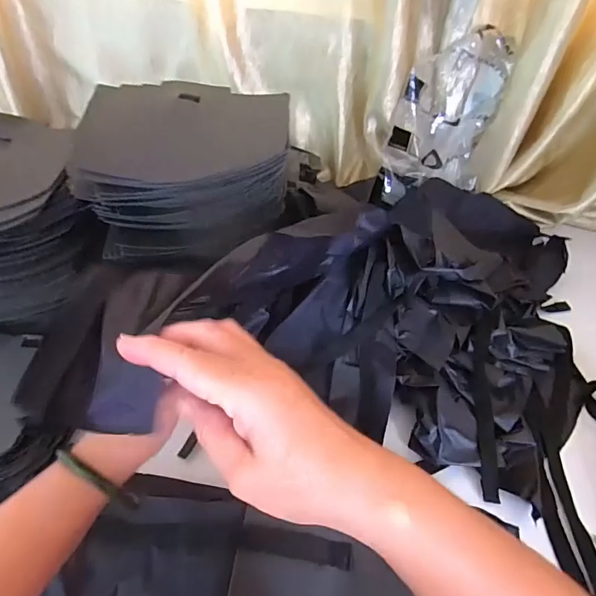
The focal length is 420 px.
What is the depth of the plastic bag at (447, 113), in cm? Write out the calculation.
Endpoints: (493, 26), (386, 203)
Real span ≈ 40.4 cm
Span in the image = sqrt((493 - 386)^2 + (203 - 26)^2) = 207 px
Depth = focal length * real span / span in the image = 420 * 40.4 / 207 = 82.0 cm
